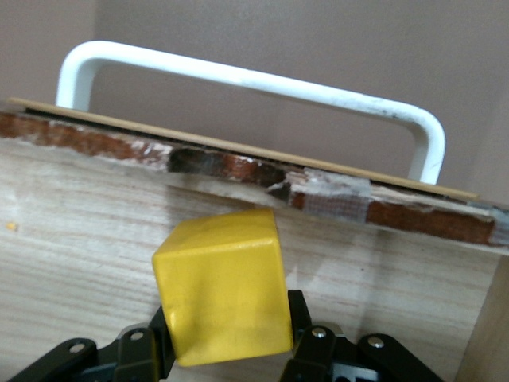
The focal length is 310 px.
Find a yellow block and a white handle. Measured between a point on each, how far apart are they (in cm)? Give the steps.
Yellow block: pixel (218, 266), depth ≈ 11.6 cm
White handle: pixel (89, 56), depth ≈ 12.4 cm
Offset in the image plane ≈ 9.9 cm
Depth offset = 12.4 - 11.6 = 0.8 cm
Straight-line distance = √(offset in the image plane² + depth offset²) = √(9.9² + 0.8²) = 9.9 cm
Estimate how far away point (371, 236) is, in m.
0.167
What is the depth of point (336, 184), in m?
0.097
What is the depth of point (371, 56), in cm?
25.6
